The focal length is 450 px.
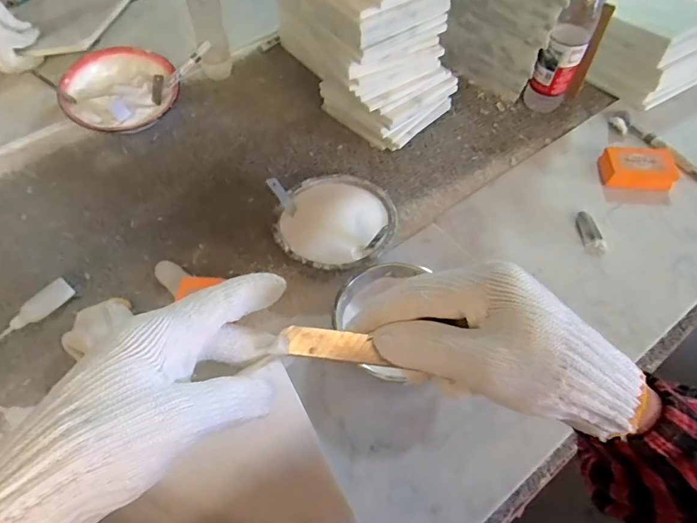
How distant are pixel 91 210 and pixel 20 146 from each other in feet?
0.678

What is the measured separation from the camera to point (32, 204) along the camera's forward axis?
2.248ft

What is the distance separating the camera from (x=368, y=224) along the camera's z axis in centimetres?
61.2

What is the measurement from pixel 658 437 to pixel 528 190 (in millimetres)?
526

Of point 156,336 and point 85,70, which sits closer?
point 156,336

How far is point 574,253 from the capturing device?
2.056 ft

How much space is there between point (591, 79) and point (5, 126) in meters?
1.061

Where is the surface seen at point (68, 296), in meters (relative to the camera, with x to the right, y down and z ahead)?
(-0.373, 0.047, 0.584)

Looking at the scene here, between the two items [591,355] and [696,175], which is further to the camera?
[696,175]

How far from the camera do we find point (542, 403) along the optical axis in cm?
22.4

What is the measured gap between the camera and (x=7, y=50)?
2.588 feet

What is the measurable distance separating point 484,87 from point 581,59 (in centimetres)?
16.7

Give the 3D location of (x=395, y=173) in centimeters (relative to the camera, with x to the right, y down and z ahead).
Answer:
(7.4, -14.1, 73.0)

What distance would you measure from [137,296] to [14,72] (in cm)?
56.8

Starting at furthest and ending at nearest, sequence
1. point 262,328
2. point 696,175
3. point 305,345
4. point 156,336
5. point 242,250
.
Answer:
point 696,175, point 242,250, point 262,328, point 305,345, point 156,336

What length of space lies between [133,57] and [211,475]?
0.783m

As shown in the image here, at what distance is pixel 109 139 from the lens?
75.2 cm

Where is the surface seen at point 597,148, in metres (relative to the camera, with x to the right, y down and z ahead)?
(0.395, -0.180, 0.738)

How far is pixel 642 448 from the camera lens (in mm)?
236

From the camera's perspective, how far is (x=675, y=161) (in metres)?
0.710

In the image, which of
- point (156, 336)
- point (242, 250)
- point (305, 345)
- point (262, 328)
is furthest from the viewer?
point (242, 250)

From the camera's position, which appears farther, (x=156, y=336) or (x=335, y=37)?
(x=335, y=37)

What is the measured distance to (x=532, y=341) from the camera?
220 millimetres
